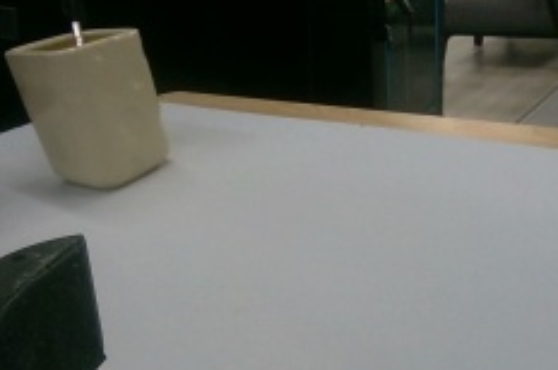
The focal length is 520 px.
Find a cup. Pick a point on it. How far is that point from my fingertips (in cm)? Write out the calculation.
Where the fingertips would meet: pixel (358, 296), depth ≈ 11.2 cm
Cup: pixel (85, 82), depth ≈ 37.4 cm
Ahead = object depth - fingertip depth = 37.4 - 11.2 = 26.2 cm
Right of the fingertips ≈ -17.5 cm
Down from the fingertips ≈ -13.9 cm
Distance = √(ahead² + right² + down²) = √(26.2² + (-17.5)² + (-13.9)²) = 34.4 cm
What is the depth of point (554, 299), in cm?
24.5
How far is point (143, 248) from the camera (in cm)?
33.6
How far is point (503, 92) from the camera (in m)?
2.815
